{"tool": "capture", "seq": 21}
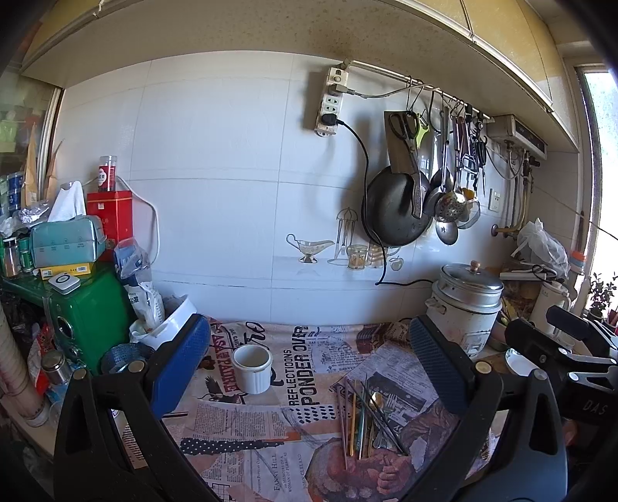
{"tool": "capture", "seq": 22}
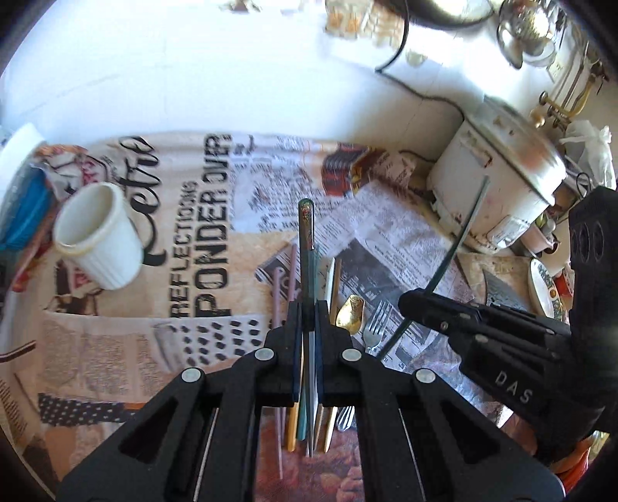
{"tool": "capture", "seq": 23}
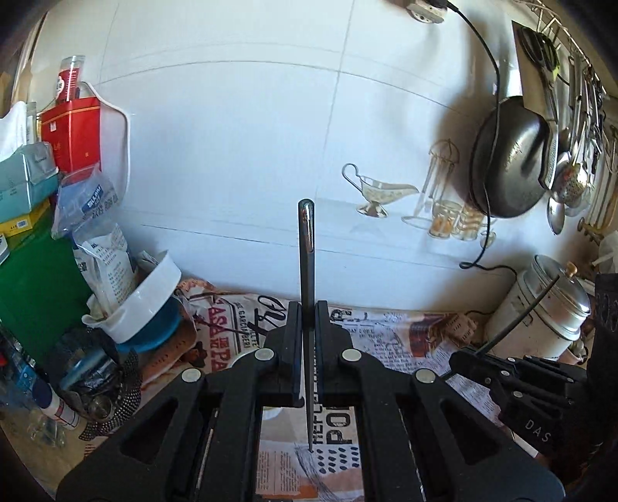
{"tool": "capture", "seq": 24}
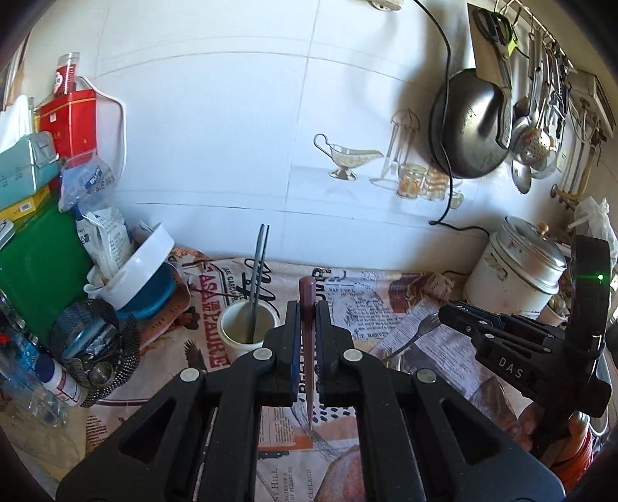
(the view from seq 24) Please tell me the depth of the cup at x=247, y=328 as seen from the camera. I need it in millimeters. 350 mm
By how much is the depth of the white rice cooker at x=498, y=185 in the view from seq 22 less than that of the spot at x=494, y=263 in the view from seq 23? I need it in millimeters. 151 mm
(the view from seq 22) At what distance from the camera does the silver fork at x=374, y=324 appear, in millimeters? 272 mm
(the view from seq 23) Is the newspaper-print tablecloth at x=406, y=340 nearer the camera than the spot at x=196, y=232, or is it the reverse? the spot at x=196, y=232
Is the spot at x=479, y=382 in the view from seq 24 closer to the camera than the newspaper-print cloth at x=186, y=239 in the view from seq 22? no
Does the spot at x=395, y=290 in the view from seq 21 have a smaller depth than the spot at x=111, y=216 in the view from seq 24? no
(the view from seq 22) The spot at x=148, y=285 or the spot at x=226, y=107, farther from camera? the spot at x=226, y=107
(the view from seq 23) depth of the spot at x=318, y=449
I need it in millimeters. 265 mm
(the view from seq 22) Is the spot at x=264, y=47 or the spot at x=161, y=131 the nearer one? the spot at x=264, y=47
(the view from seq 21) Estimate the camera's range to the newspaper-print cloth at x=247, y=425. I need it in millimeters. 376 mm
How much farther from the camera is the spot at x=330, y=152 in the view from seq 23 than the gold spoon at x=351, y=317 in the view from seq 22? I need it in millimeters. 66 mm
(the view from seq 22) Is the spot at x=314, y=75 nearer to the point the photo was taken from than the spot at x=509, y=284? yes
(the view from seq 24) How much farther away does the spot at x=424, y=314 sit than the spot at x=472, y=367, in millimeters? 127 mm
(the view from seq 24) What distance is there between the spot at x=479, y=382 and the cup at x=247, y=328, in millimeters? 495 mm
